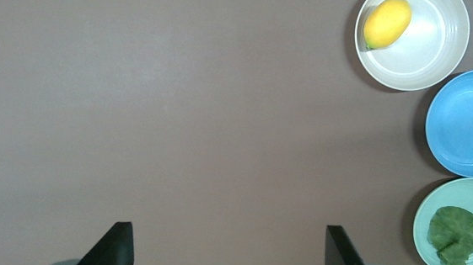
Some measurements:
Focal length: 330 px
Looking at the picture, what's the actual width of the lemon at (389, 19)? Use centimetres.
6.1 centimetres
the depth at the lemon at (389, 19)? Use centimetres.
52.2 centimetres
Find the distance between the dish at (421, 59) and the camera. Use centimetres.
58.1 centimetres
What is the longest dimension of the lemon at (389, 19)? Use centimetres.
8.8 centimetres
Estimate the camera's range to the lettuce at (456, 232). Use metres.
0.602 metres
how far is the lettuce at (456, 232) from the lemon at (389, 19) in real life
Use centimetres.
41.3 centimetres
